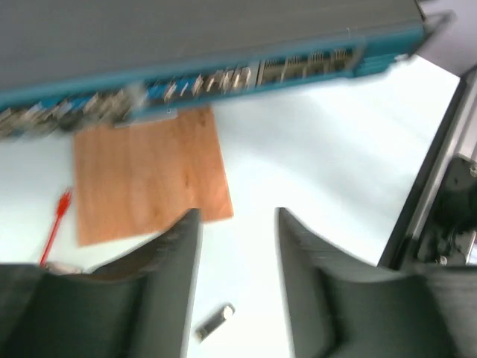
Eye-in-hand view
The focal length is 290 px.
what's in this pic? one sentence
A blurry view past two dark gripper fingers of a white surface with a square wooden board, a thin red-tipped item and a small dark item with a light end, with part of a dark teal-edged object across the top.

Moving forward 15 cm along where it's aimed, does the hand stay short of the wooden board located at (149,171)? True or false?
true

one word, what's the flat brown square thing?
board

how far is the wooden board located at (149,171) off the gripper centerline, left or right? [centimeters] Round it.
14 left

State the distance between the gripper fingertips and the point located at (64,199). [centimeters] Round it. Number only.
37

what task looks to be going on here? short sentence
The exact task isn't clear, but the gripper seems to be over a work surface with a few small items, maybe about to pick one up.

